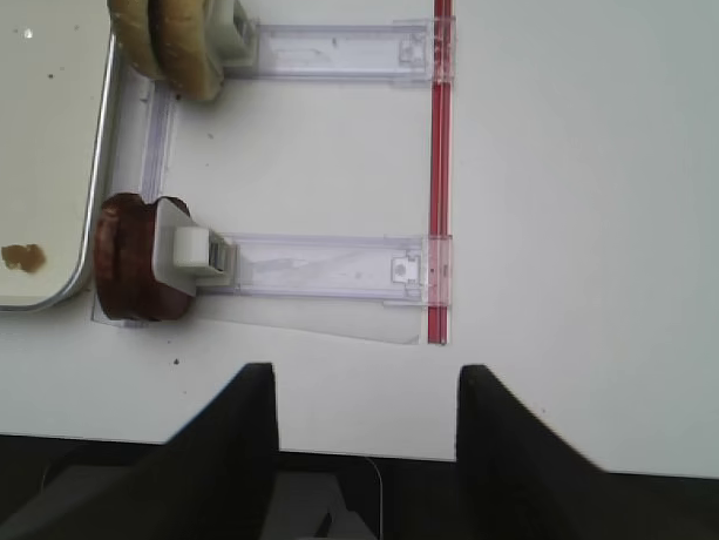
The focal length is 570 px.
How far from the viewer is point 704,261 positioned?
0.987 feet

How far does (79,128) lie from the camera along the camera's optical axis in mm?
335

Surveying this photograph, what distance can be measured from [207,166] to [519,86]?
184 millimetres

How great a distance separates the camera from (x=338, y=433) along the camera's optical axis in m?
0.09

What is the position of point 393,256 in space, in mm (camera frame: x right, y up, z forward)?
(19, 7, 312)

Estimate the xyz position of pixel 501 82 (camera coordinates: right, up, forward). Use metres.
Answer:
(0.081, 0.107, 0.325)

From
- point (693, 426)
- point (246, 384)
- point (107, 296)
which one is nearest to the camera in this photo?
point (246, 384)

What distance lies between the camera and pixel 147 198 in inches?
12.89

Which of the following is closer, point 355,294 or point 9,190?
point 355,294

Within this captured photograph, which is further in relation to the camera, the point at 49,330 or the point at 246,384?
the point at 49,330

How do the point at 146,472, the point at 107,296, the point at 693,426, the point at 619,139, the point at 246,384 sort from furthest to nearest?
1. the point at 619,139
2. the point at 693,426
3. the point at 107,296
4. the point at 246,384
5. the point at 146,472

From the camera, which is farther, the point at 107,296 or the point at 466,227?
the point at 466,227

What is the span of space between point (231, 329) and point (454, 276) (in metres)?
0.12

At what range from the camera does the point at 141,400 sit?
308 mm

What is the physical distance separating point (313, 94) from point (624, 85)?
0.18 meters

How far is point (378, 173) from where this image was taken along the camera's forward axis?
12.64 inches

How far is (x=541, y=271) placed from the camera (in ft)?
1.00

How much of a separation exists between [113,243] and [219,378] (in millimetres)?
92

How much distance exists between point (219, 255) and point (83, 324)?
9.3cm

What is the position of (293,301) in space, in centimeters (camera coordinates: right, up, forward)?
(-3.6, -1.7, 31.2)

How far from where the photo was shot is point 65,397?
1.023ft

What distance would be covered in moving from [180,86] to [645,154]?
253 millimetres

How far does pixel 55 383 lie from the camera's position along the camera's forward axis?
0.31m
